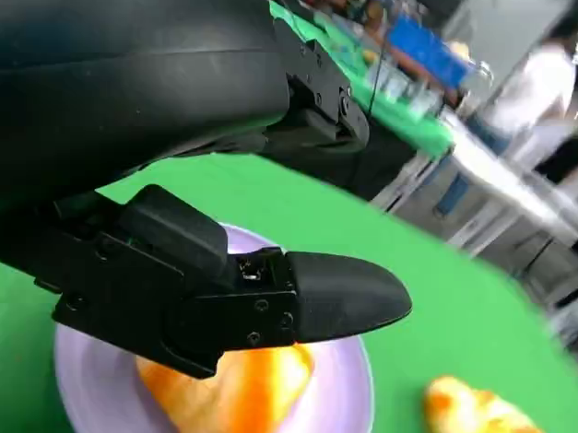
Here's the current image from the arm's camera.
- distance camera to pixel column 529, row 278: 3.128 metres
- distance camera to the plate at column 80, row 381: 0.173 metres
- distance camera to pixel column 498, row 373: 0.388 metres
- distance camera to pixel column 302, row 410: 0.232 metres
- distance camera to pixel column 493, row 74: 1.170 metres
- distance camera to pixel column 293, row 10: 1.109 metres
